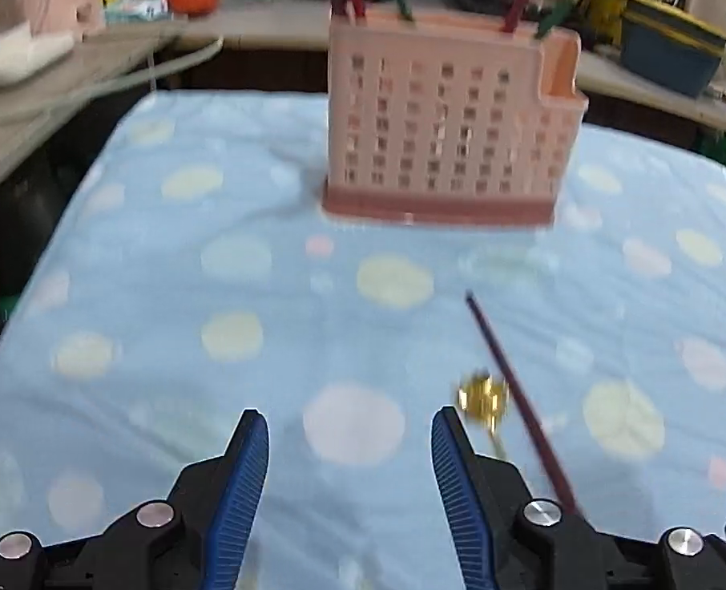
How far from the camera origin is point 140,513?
7.3 cm

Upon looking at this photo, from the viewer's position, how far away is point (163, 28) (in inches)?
22.57

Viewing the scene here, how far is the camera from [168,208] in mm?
359

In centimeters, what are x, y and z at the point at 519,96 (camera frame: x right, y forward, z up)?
(10.5, 29.9, 13.2)

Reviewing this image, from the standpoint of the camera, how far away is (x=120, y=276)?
0.300 m

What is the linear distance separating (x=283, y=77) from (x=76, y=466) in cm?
64.5

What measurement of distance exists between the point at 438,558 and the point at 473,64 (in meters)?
0.277

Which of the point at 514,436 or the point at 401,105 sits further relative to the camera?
the point at 401,105

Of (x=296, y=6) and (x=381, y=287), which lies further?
(x=296, y=6)

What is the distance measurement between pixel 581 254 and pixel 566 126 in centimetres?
9.7

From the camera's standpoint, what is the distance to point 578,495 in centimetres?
21.1

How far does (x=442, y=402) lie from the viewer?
24.9 cm

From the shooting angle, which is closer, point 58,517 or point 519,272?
point 58,517

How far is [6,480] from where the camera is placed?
0.187 metres

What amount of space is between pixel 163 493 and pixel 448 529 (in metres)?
0.129

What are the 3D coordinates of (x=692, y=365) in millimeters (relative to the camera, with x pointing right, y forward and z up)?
(221, 274, -48)

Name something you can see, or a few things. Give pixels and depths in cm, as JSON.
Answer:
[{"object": "blue dotted tablecloth", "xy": [203, 284], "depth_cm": 29.9}, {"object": "pink perforated utensil basket", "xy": [448, 132], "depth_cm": 31.8}, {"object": "dark red chopstick", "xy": [516, 397], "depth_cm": 25.4}]

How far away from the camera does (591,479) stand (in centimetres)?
21.7
